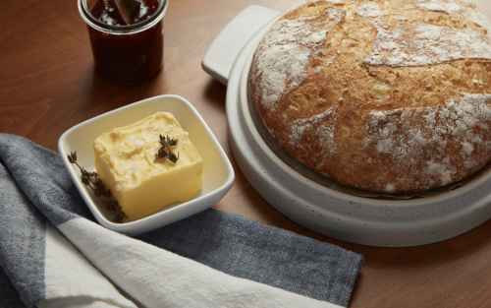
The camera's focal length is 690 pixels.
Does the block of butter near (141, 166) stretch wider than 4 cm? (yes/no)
yes
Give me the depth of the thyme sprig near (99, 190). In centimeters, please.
48 cm
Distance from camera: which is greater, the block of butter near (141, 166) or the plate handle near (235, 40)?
the plate handle
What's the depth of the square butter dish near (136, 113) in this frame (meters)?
0.52 m
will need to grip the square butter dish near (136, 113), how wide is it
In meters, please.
0.10 m
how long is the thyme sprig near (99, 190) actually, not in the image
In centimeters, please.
6 cm
